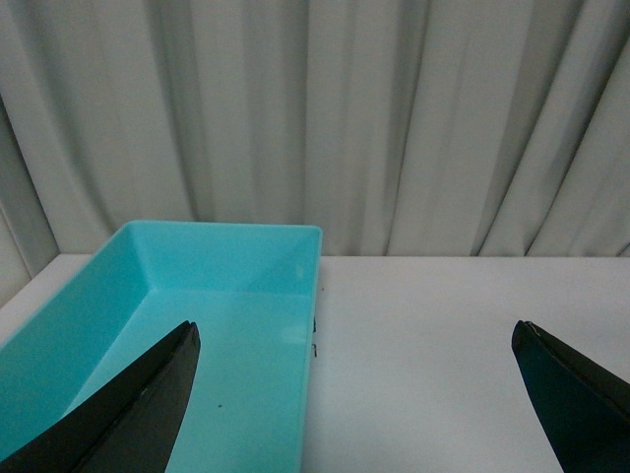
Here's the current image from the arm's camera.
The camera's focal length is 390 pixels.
Operator: Is the gap between the camera and pixel (250, 82) smaller than 30 inches?
Robot: yes
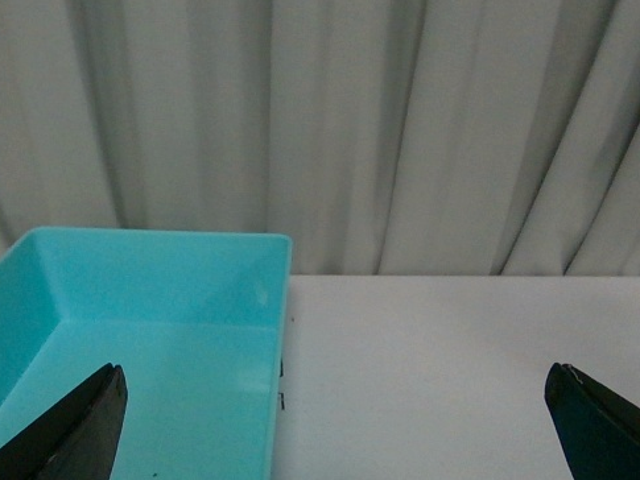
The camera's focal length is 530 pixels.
Operator: Is the gap between the camera and pixel (459, 202) smaller than 50 inches?
Robot: yes
